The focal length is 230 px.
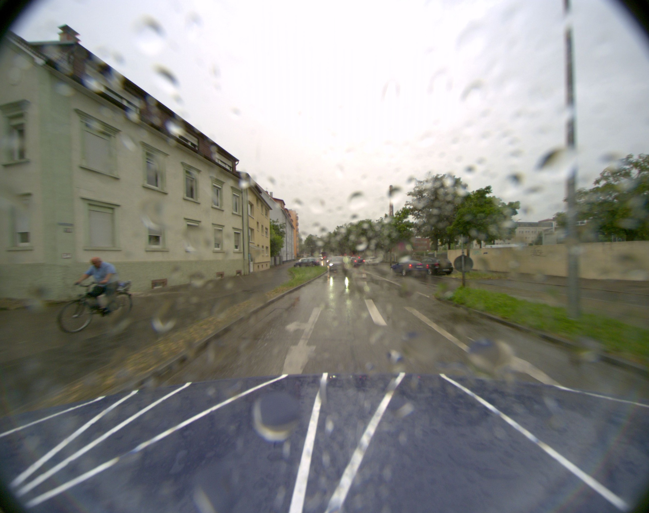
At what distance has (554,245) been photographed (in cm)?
1524

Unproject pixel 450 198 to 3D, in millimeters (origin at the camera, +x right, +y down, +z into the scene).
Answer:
(16119, -7750, 29360)

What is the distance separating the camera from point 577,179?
172 inches

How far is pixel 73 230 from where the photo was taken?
9142 mm

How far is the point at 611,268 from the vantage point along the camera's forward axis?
11.2 m

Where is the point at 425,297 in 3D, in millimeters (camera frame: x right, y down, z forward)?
(3809, 1468, 8716)

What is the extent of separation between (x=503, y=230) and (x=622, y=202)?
33.5 metres

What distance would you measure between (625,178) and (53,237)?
90.9ft

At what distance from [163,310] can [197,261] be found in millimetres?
8602

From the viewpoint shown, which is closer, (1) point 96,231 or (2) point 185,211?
(1) point 96,231

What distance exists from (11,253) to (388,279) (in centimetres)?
1779

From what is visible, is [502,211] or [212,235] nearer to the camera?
[502,211]

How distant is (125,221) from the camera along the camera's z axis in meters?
11.1

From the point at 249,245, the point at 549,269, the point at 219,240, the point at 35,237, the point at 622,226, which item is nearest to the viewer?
the point at 35,237

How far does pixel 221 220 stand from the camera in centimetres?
1818

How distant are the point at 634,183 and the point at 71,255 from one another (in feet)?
85.0

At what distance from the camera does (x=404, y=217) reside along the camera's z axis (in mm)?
27801

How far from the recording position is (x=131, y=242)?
11385 mm

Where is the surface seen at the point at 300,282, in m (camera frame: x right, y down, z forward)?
(-1.48, 1.40, 13.53)

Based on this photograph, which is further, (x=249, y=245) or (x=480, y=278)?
(x=249, y=245)

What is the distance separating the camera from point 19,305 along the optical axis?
8757 mm

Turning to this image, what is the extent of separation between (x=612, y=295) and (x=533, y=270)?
700cm

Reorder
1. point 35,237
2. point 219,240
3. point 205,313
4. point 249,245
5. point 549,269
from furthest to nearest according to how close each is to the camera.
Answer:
point 249,245
point 219,240
point 549,269
point 35,237
point 205,313
